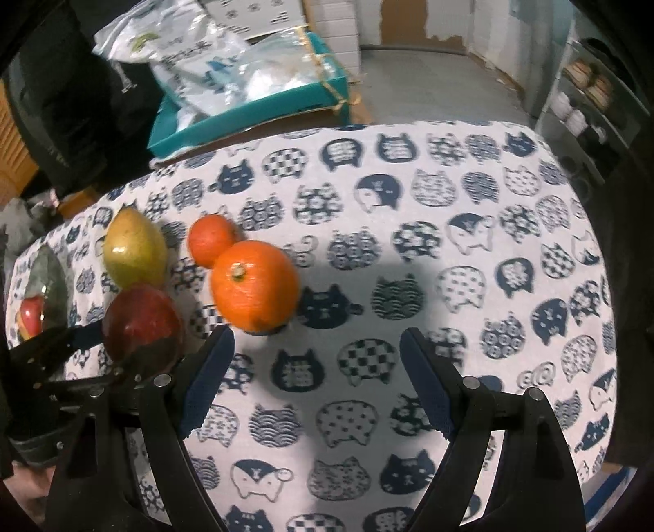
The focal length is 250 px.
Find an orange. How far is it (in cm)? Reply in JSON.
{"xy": [255, 279], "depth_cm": 14.8}
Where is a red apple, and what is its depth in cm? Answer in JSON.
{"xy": [142, 314], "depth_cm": 14.0}
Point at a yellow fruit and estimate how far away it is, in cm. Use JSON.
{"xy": [135, 246], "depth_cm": 16.9}
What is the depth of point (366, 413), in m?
0.15
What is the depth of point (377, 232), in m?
0.20
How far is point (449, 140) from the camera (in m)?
0.20
